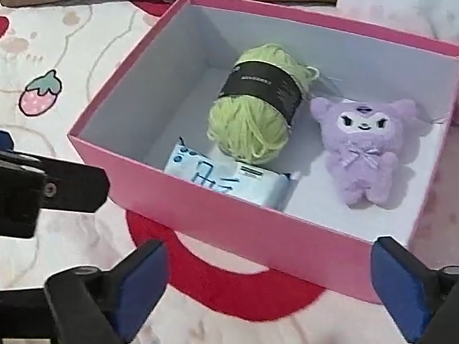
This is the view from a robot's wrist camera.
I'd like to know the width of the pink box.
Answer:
roughly 310 mm
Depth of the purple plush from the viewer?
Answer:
roughly 443 mm
